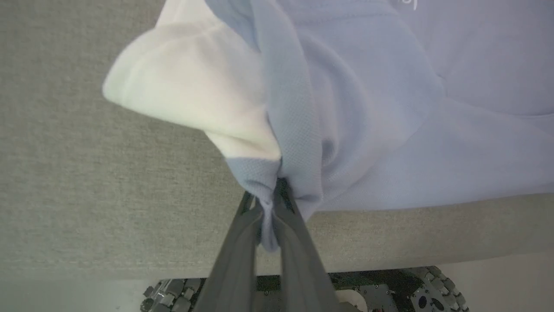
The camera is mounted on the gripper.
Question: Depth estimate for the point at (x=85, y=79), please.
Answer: 11.6 centimetres

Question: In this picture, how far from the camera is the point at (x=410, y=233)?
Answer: 20.2 centimetres

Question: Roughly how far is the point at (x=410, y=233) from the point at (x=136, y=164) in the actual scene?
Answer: 23.8 centimetres

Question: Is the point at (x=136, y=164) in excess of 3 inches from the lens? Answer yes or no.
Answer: Yes

